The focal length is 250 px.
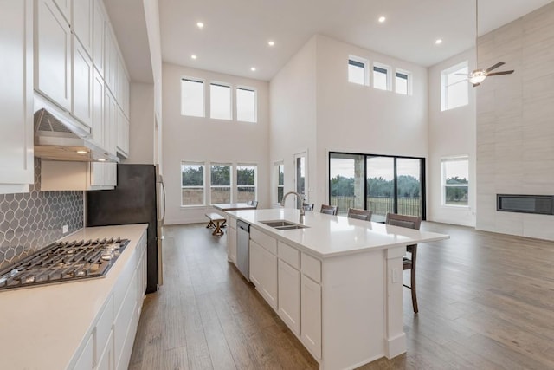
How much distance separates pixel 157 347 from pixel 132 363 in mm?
216

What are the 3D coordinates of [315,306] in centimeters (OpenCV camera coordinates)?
(28, 88, 179)

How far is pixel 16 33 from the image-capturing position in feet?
3.05

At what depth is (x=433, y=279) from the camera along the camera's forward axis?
11.2ft

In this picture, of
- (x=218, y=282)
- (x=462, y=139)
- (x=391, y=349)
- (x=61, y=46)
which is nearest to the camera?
(x=61, y=46)

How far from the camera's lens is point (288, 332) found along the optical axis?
7.49 feet

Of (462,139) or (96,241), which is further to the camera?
(462,139)

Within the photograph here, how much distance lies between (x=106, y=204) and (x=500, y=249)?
6833 millimetres

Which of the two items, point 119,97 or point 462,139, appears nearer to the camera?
point 119,97

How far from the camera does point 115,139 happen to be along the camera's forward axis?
8.65ft

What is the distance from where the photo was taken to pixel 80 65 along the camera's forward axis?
1.64 metres

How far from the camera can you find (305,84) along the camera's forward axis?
7.10m

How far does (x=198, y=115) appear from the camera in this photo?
337 inches

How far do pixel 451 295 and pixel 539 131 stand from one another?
543cm

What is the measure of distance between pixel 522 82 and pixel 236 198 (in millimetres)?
8561

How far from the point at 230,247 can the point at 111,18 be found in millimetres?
3302

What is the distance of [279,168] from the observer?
29.2 feet

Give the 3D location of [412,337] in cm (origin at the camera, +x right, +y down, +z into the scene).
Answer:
(120, 135, 218)

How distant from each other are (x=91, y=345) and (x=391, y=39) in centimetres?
851

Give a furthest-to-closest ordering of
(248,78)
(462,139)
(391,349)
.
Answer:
(248,78) → (462,139) → (391,349)

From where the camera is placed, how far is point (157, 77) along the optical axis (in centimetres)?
467

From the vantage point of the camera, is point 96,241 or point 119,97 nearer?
point 96,241

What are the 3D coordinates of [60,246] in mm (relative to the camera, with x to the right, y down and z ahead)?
(-1681, 476, 1910)
